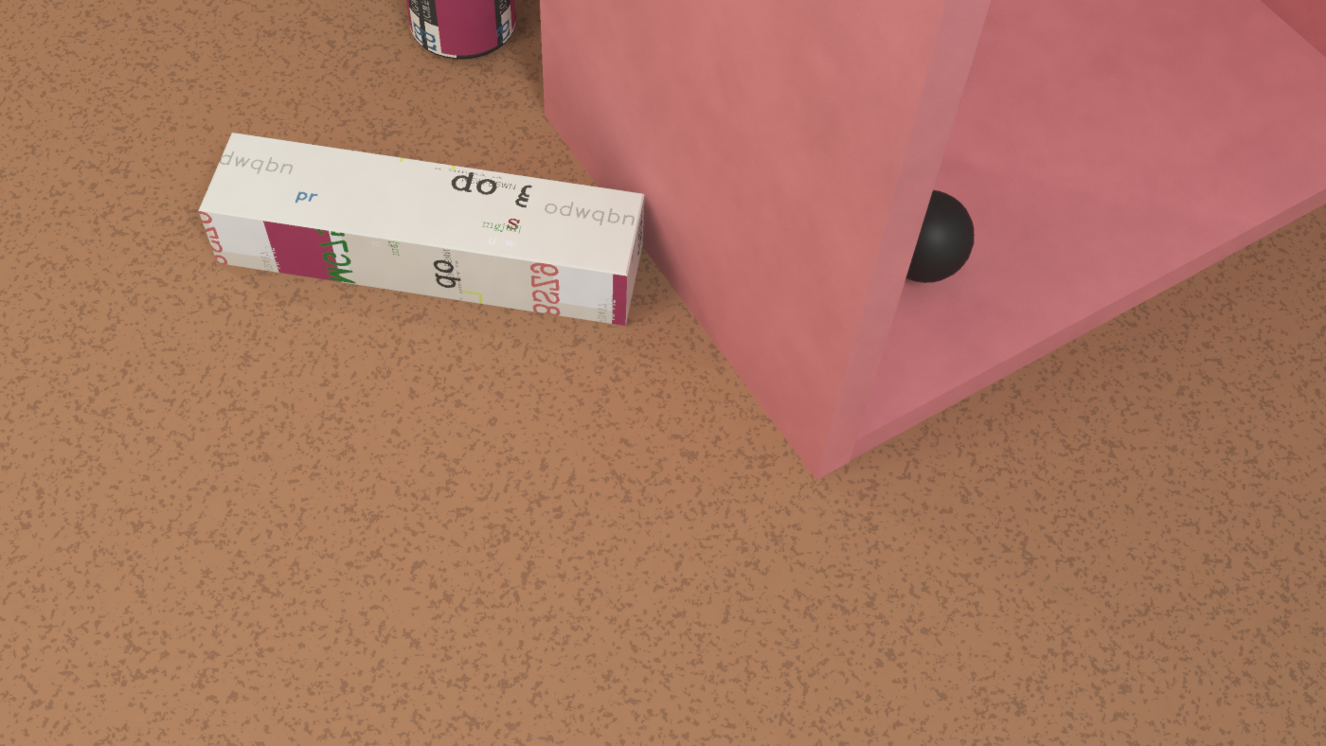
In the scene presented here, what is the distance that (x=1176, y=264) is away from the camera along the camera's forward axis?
2.099 ft

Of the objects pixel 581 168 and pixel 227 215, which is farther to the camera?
pixel 581 168

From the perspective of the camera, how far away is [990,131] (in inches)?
26.71

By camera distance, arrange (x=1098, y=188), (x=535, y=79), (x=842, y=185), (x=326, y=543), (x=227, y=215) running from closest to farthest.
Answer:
(x=842, y=185)
(x=326, y=543)
(x=227, y=215)
(x=1098, y=188)
(x=535, y=79)

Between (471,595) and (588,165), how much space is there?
0.219 metres

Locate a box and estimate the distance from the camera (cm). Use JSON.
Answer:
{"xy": [425, 228], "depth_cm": 60.7}

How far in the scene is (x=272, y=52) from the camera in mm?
710

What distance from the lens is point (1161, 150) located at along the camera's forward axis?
676 mm

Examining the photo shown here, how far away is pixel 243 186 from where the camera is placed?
61.5cm

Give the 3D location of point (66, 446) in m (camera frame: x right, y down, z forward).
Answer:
(-0.244, 0.030, 0.587)

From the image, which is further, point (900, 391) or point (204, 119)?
point (204, 119)

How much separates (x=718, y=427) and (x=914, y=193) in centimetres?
18.6

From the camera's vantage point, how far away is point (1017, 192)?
2.161 ft

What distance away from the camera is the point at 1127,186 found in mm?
663

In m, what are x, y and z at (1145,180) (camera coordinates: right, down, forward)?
(0.223, -0.089, 0.666)

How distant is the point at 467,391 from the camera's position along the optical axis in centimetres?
60.9

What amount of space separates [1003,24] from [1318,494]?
0.901 feet

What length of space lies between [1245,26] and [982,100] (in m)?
0.151
